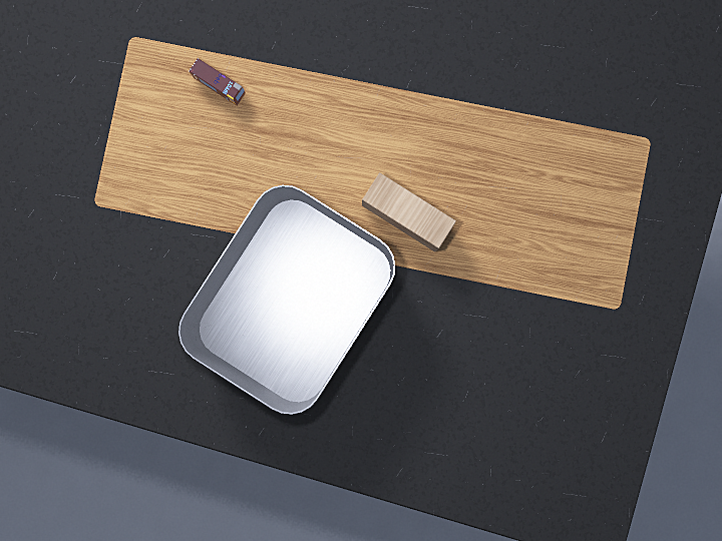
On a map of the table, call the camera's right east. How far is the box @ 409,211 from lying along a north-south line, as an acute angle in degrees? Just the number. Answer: 57
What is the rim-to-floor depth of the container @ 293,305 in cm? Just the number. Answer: 11.2
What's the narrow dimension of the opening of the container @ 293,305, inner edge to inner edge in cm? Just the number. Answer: 17.0
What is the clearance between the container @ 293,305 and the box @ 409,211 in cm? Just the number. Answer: 3.3
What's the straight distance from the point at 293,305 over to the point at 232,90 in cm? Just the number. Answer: 26.9
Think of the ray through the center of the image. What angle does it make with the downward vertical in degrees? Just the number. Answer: 3
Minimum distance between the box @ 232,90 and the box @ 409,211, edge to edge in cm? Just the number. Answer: 19.7
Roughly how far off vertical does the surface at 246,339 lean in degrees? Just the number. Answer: 90
